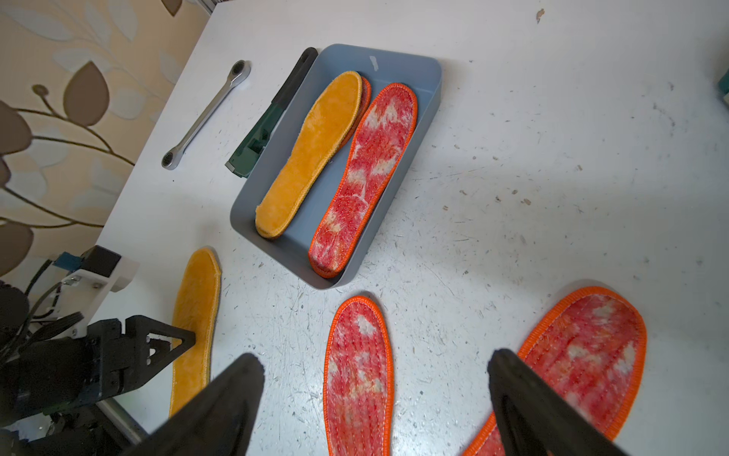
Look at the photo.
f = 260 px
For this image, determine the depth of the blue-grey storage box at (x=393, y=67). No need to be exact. Estimated at 13 in.
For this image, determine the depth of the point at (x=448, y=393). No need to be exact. Estimated at 9 in.
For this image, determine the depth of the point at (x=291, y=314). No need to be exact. Estimated at 12 in.
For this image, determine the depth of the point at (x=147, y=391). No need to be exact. Estimated at 14 in.
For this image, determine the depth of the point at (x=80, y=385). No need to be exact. Estimated at 9 in.
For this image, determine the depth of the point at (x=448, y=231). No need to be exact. Estimated at 11 in.
